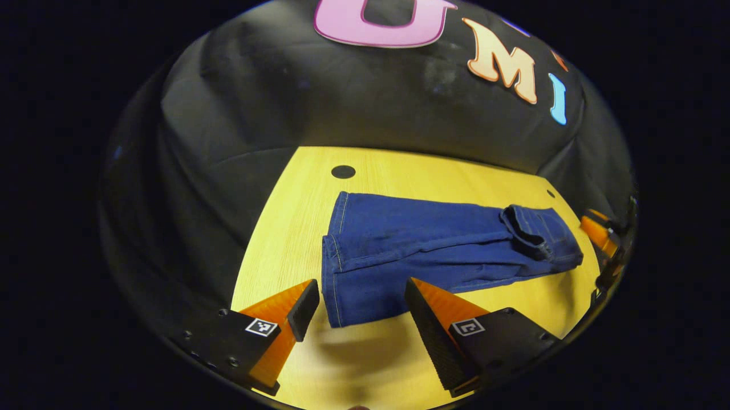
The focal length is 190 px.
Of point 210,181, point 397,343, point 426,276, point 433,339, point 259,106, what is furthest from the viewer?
point 210,181

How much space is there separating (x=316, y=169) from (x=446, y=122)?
1.172ft

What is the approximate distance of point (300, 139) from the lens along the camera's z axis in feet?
1.38

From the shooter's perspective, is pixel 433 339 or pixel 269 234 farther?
pixel 269 234

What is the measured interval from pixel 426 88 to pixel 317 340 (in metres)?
0.55

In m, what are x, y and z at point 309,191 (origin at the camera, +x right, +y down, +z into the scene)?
(-0.104, -0.036, 0.335)

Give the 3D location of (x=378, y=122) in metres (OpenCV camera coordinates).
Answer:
(0.034, -0.236, 0.396)

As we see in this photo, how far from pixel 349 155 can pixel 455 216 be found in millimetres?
302

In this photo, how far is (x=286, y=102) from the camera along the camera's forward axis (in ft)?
1.03

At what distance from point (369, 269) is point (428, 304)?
13.2 cm

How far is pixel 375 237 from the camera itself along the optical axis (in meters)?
0.26

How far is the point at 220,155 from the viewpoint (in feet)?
1.25

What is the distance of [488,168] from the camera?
0.51 meters

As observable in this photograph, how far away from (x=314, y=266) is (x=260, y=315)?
153mm

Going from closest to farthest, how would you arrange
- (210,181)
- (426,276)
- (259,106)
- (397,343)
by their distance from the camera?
(397,343)
(426,276)
(259,106)
(210,181)

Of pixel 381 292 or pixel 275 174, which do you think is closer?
pixel 381 292

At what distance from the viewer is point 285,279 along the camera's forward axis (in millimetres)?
206

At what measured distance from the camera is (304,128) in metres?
0.39

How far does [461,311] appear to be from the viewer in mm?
82

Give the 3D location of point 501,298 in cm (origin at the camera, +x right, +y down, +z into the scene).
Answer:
(20.7, 15.5, 18.4)

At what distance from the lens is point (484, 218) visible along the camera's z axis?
0.30 m

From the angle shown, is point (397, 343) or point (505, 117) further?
point (505, 117)

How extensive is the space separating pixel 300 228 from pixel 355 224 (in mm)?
85
